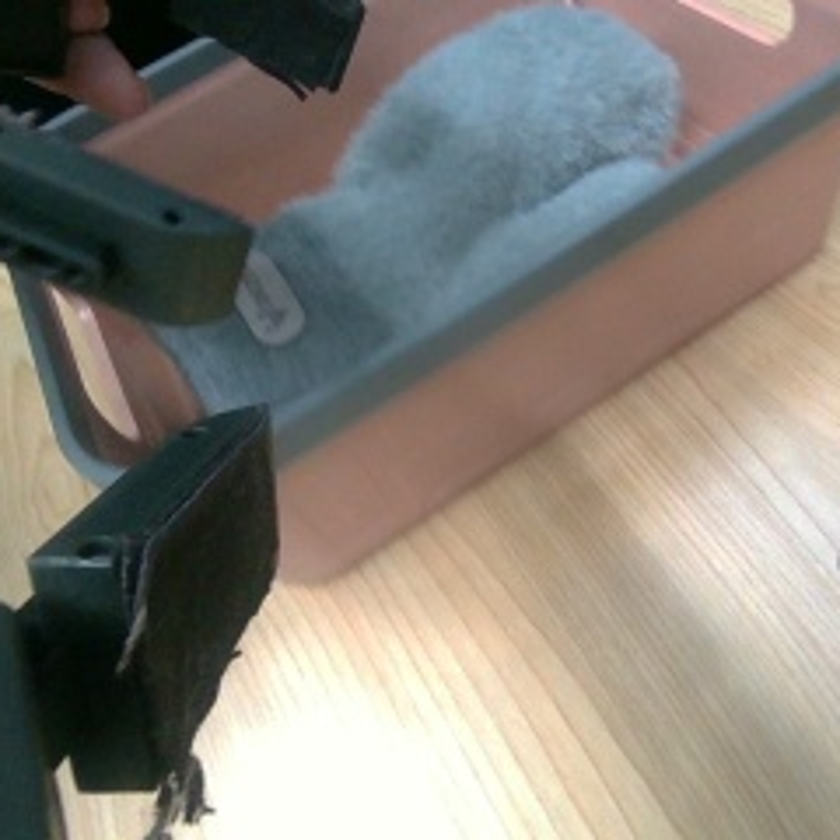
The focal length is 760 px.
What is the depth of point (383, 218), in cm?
24.8
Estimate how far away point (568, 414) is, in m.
0.259
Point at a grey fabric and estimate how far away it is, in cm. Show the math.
Location: (509, 148)
Edges: (177, 355), (653, 48)
Size in the image = sqrt((653 - 177)^2 + (355 - 48)^2) = 566 px
True size: about 20.0 cm
Distance = focal length * true size / size in the image = 760 * 20.0 / 566 = 26.9 cm
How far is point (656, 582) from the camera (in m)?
0.229
